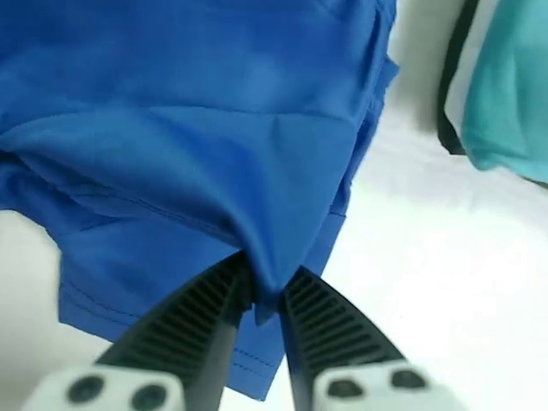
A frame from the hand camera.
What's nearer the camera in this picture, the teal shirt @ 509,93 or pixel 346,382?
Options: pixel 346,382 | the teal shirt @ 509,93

pixel 346,382

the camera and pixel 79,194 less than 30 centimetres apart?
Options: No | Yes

Yes

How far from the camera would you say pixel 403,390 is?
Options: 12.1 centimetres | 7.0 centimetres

7.0 centimetres

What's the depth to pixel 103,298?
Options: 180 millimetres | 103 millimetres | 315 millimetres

180 millimetres

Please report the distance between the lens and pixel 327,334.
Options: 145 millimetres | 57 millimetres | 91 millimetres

91 millimetres

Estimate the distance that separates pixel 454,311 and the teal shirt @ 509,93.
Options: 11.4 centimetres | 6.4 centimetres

11.4 centimetres

